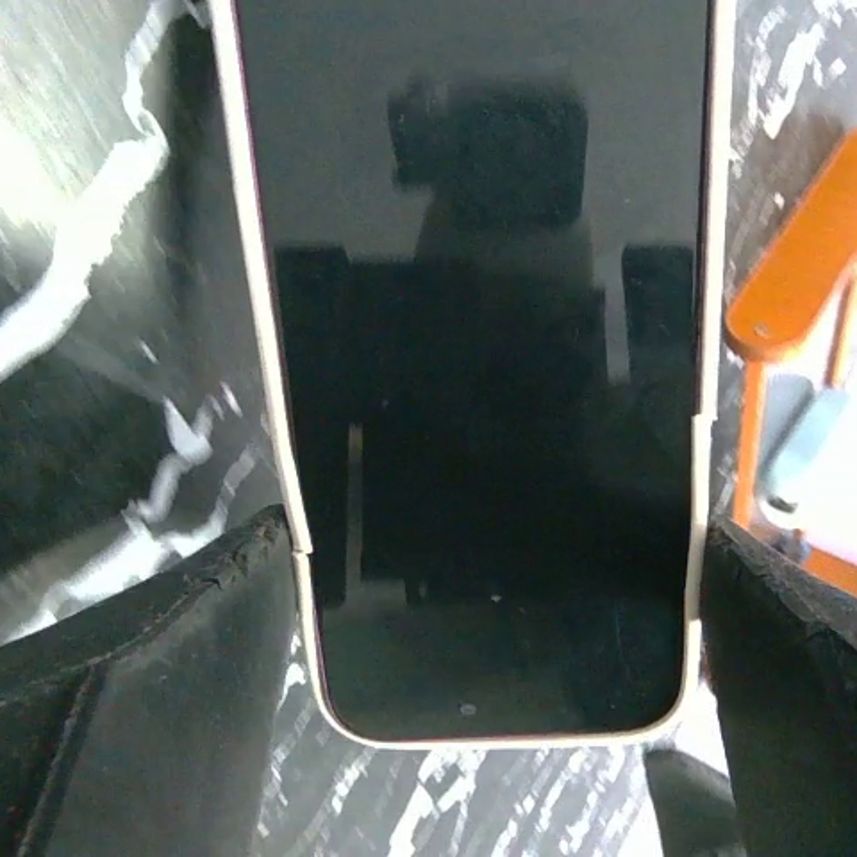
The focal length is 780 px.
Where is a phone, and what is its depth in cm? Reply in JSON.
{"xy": [482, 357], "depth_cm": 12.2}
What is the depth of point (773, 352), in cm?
35.8
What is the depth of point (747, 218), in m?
0.353
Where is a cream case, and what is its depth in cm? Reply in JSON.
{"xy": [288, 484], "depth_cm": 12.9}
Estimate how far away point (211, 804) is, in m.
0.100
